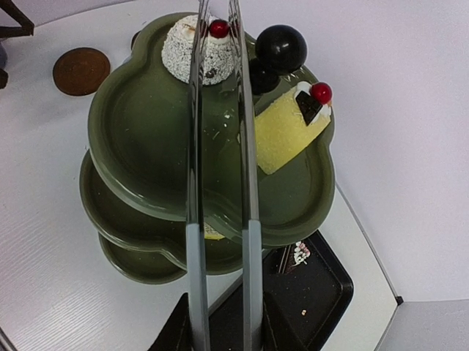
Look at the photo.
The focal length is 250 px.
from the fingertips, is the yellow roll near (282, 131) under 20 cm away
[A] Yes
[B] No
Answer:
A
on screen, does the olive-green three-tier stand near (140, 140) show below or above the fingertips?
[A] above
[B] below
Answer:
A
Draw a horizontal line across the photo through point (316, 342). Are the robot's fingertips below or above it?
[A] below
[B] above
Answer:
B
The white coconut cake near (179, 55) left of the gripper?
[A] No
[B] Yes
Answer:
B
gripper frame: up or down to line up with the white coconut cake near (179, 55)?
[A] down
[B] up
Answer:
B
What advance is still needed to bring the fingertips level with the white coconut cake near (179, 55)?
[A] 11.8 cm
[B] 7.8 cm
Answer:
A
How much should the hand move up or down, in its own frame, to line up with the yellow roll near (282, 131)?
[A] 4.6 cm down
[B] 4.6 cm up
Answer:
B
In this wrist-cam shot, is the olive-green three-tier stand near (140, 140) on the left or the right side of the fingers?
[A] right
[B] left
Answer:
B
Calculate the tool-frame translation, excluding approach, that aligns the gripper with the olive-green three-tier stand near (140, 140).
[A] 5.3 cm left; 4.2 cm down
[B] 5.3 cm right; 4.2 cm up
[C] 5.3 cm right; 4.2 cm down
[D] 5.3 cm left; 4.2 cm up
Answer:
D
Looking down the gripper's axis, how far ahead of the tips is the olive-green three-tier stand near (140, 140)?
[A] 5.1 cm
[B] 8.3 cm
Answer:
B
